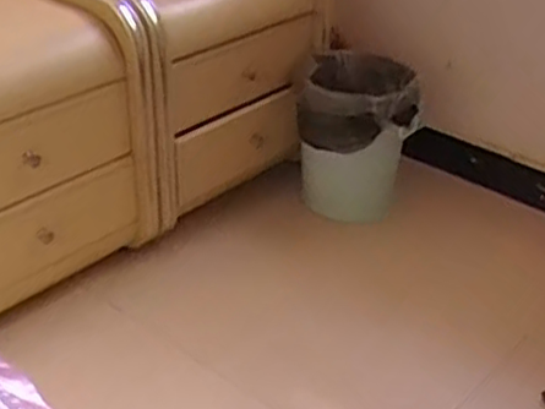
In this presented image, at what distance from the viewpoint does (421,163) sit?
5.827ft

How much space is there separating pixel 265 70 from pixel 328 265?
50.9 centimetres

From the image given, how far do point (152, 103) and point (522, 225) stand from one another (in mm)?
806

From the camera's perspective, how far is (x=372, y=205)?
1700 mm

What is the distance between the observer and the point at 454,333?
191.7 centimetres

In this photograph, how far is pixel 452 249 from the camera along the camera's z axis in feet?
5.853

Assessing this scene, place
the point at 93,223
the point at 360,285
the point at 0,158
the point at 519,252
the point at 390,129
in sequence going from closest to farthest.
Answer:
the point at 0,158 → the point at 93,223 → the point at 390,129 → the point at 519,252 → the point at 360,285

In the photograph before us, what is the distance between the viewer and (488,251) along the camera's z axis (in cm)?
175.8

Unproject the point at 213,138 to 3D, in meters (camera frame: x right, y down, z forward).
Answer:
(-0.105, -0.116, 1.475)

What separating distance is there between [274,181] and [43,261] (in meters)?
0.570

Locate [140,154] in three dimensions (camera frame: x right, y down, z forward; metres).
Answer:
(-0.223, -0.082, 1.388)

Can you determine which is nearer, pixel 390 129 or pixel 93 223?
pixel 93 223

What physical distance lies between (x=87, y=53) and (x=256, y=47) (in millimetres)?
382

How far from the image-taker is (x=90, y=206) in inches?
53.22

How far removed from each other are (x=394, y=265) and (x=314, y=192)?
0.295 m

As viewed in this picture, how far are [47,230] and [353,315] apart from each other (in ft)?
2.908

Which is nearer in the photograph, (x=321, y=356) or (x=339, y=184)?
(x=339, y=184)

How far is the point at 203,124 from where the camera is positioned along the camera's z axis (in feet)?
4.866

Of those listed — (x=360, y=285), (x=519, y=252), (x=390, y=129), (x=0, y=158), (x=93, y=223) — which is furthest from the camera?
(x=360, y=285)

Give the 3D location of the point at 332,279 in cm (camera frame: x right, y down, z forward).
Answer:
(14.1, 17.7, 189.5)

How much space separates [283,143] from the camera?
5.259 feet

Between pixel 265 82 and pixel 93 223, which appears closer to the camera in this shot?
pixel 93 223

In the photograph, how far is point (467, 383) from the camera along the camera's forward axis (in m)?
2.008
